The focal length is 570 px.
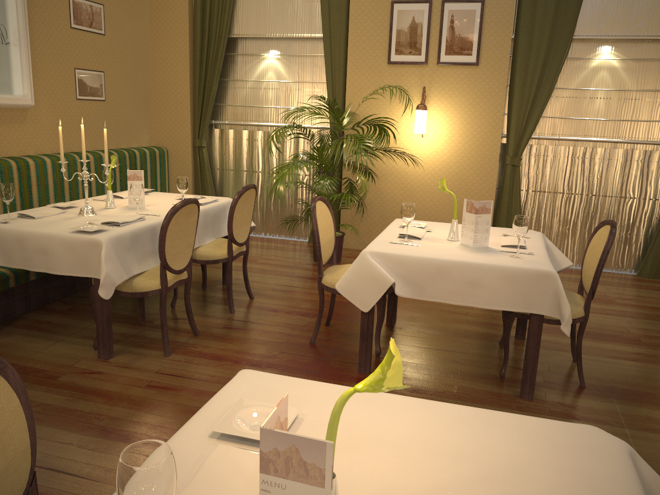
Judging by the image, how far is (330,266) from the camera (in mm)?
3879

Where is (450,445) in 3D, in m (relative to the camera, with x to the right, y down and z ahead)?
(0.28, 0.45, 1.31)

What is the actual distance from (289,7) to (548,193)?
135 inches

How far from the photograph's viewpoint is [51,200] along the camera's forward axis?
5098 millimetres

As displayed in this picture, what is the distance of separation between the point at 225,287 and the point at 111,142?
7.85 feet

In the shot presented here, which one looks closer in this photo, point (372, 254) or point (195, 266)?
point (372, 254)

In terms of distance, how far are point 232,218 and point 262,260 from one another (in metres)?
1.75

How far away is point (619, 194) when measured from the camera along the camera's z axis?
579 cm

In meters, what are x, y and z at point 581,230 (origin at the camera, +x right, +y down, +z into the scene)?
(2.62, -0.18, 5.95)

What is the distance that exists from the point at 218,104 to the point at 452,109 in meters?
2.73

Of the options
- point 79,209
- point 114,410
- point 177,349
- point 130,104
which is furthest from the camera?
point 130,104

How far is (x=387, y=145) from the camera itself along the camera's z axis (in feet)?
20.2

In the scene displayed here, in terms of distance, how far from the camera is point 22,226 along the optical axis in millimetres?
3419

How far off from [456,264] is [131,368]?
1941 millimetres

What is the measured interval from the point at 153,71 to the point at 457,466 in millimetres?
6482

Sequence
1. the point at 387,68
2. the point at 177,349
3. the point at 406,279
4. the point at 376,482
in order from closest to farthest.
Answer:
1. the point at 376,482
2. the point at 406,279
3. the point at 177,349
4. the point at 387,68

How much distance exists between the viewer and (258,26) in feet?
21.0

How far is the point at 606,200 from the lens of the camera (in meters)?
5.83

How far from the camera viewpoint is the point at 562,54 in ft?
18.1

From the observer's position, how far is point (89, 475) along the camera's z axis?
7.69 feet

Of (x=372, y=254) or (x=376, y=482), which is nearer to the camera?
(x=376, y=482)

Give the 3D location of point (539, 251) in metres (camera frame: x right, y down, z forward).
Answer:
(1.22, 0.02, 3.32)

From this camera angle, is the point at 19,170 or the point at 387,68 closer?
the point at 19,170
